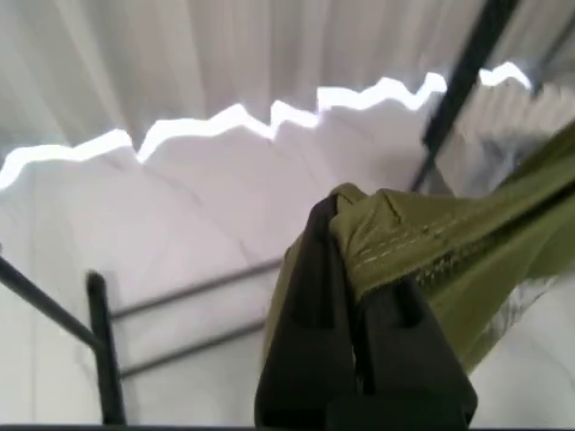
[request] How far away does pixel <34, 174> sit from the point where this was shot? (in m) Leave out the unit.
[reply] 1.21
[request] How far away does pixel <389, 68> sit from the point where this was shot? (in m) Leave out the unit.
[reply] 1.46
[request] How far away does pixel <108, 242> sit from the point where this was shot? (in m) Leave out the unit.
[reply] 1.09
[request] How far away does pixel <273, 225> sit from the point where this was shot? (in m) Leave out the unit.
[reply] 1.15
